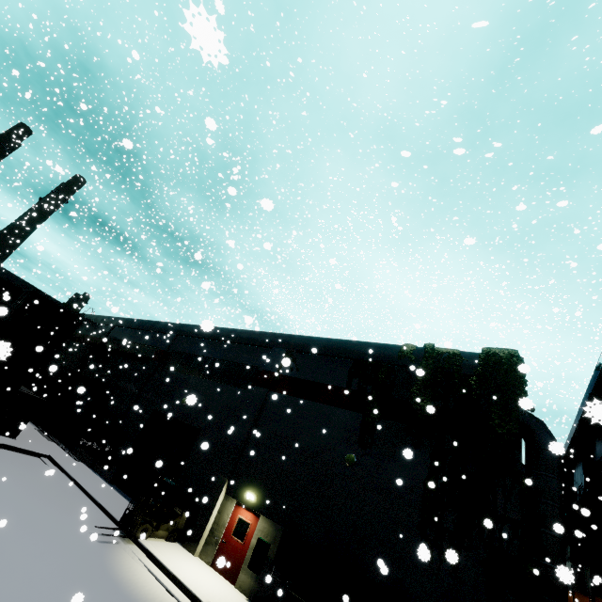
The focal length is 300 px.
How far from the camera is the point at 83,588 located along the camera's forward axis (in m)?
8.09

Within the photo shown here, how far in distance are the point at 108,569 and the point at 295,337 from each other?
11.7 m

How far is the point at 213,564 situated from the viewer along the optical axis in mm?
12312

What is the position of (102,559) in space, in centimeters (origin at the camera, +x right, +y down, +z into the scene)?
(-653, 852, 993)

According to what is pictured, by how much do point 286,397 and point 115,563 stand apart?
8.61m

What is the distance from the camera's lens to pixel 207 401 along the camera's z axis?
1802 centimetres

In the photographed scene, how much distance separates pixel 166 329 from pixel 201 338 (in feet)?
15.5

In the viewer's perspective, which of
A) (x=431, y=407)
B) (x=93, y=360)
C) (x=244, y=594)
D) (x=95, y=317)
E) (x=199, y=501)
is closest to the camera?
(x=431, y=407)

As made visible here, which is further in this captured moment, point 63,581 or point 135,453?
point 135,453

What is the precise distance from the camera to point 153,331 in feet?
85.1

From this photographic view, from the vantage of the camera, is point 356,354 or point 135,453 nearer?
point 356,354

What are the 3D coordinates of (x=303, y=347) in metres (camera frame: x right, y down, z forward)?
(0.13, 2.59, 16.77)

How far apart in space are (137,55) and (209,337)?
17.8 metres

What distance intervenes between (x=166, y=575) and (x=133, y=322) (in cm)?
2263

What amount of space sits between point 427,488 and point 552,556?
11.9ft

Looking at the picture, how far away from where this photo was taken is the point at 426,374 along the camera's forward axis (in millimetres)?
12570

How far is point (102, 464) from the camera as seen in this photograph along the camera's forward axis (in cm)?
1867

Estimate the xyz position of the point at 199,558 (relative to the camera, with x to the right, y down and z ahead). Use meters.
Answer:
(-4.26, 10.84, 12.68)

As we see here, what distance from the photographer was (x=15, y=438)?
59.5ft

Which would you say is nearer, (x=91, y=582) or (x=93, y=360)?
(x=91, y=582)

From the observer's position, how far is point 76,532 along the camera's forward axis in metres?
10.9

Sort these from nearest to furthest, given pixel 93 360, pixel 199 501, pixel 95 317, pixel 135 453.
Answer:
pixel 199 501 → pixel 135 453 → pixel 93 360 → pixel 95 317

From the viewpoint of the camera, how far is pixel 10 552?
8.23 meters
